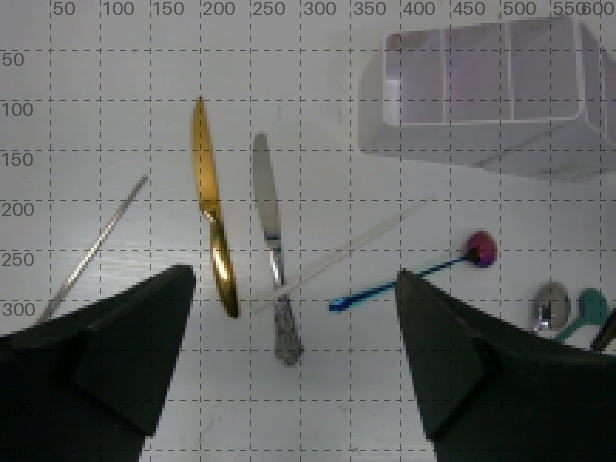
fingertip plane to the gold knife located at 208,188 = 181 millimeters
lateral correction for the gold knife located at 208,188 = left
